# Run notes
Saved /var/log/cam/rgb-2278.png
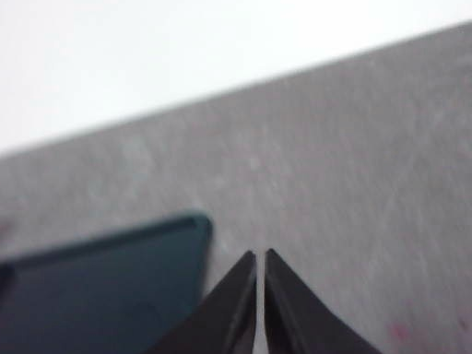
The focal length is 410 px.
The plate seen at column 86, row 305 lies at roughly 14.2 in from the camera.
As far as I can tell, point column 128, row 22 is 26.7 in from the camera.
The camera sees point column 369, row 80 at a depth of 22.8 in.
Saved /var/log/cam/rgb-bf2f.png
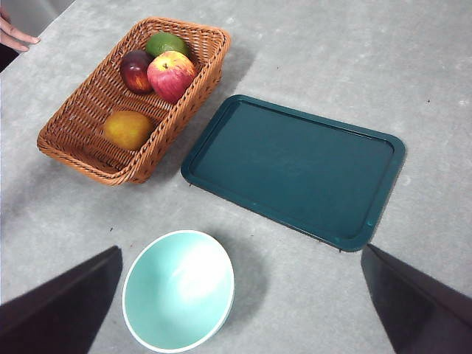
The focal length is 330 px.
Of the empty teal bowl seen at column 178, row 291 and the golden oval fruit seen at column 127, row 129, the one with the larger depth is the golden oval fruit.
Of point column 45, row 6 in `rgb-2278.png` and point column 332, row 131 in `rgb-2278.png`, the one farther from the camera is point column 45, row 6 in `rgb-2278.png`.
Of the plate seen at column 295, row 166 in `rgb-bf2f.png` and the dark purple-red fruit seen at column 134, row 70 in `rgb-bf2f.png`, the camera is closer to the plate.
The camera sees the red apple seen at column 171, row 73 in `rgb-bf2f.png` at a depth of 18.8 in.
